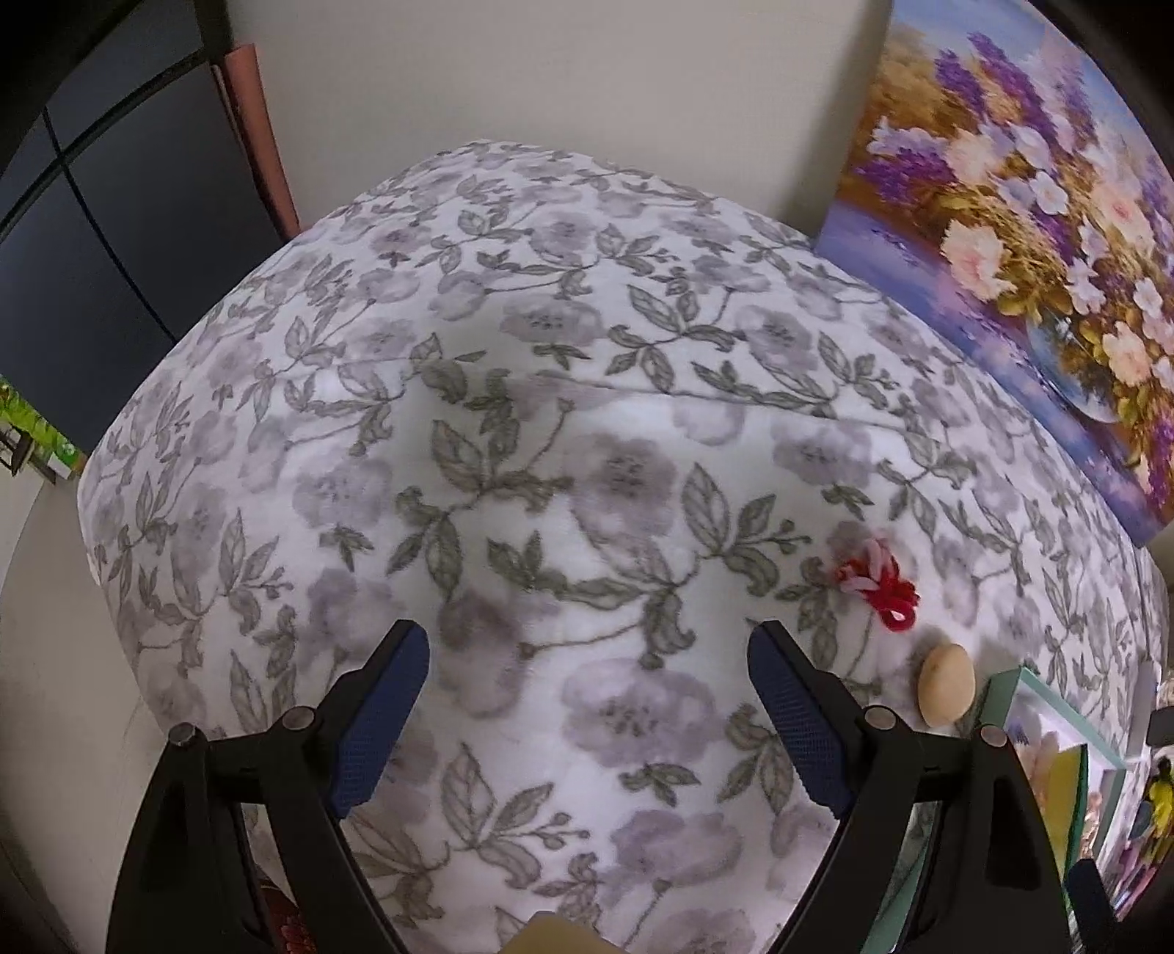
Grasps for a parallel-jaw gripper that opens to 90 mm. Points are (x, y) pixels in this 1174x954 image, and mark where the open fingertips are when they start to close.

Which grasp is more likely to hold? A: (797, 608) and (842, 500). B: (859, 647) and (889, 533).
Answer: B

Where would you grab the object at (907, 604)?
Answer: [[860, 642], [889, 536]]

